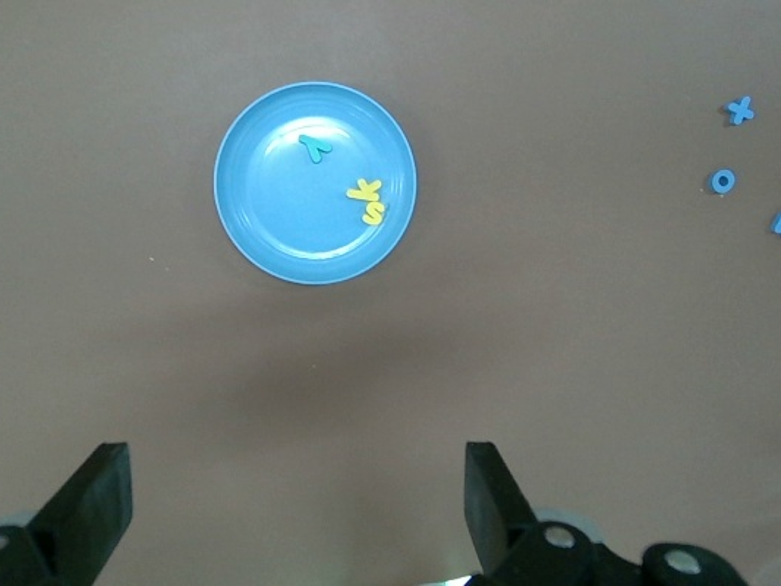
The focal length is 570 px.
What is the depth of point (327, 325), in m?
0.60
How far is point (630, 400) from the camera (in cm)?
63.6
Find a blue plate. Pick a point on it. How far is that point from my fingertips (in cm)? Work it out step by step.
Where the fingertips would meet: at (300, 455), depth ≈ 16.4 cm
Blue plate: at (317, 167), depth ≈ 57.1 cm
Ahead = object depth − fingertip depth = 57.1 − 16.4 = 40.7 cm
Right of the fingertips ≈ -0.8 cm
Down from the fingertips ≈ -13.5 cm
Straight-line distance = √(ahead² + right² + down²) = √(40.7² + (-0.8)² + (-13.5)²) = 42.9 cm
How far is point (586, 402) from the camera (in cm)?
63.3
